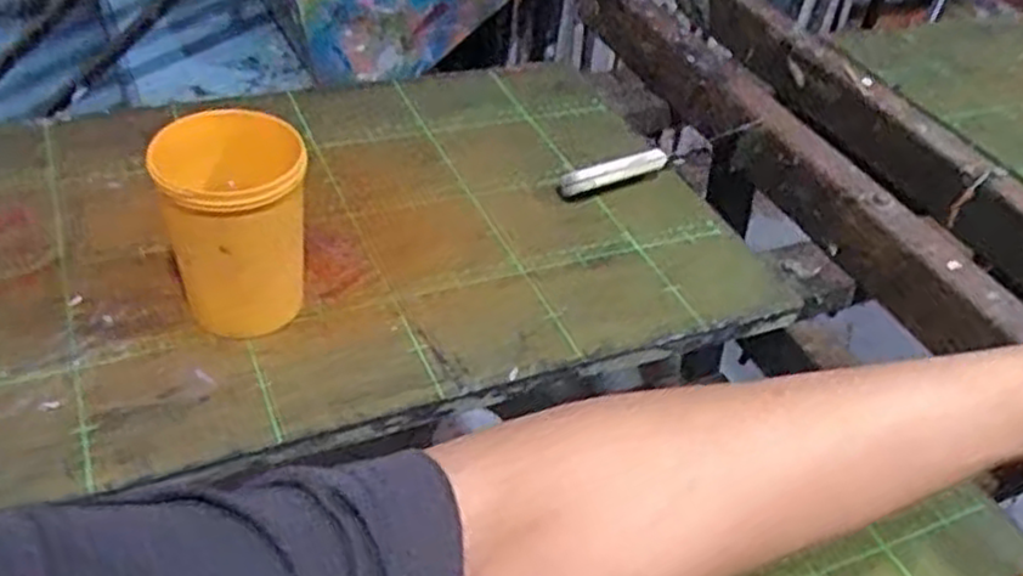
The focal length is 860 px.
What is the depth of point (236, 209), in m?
0.49
